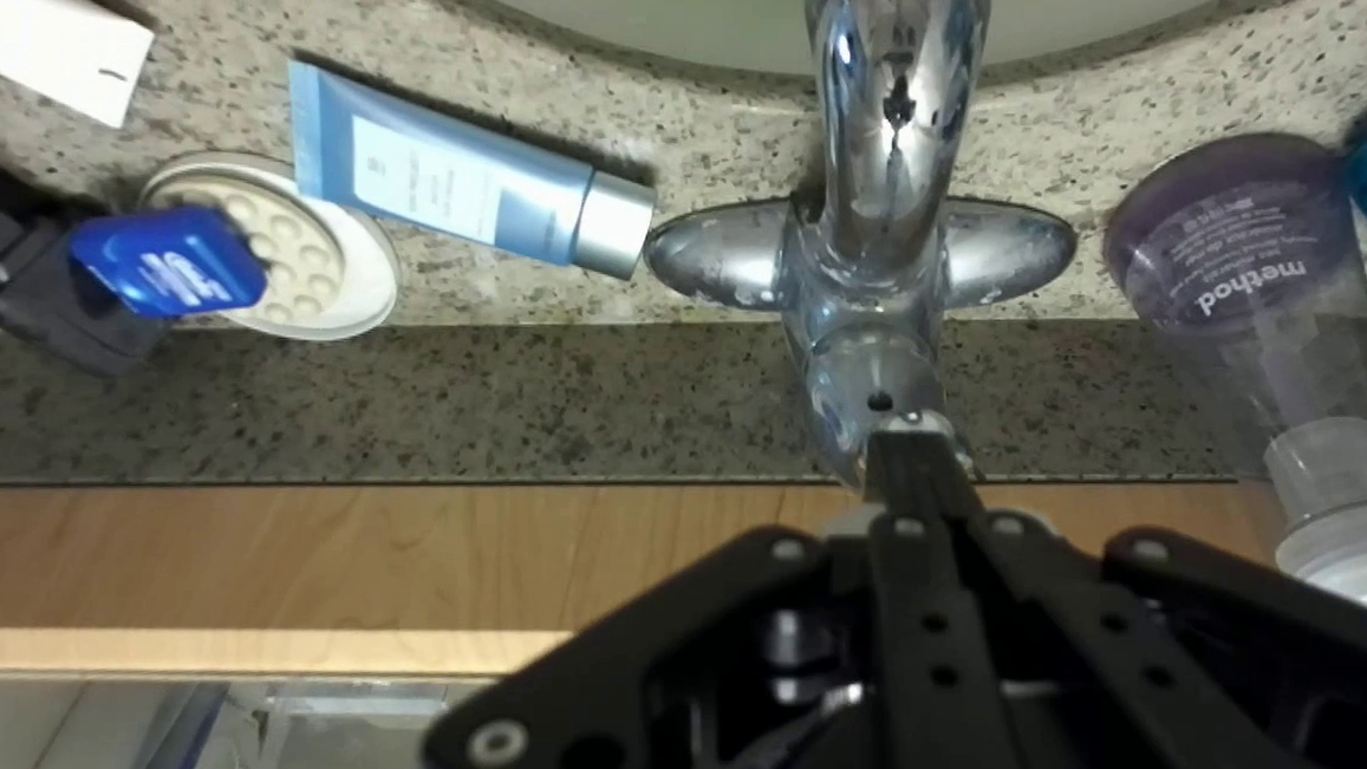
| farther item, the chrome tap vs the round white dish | The round white dish. |
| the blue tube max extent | 119 mm. |
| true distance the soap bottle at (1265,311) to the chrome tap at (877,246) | 127 mm. |
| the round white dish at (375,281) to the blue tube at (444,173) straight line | 80 mm. |
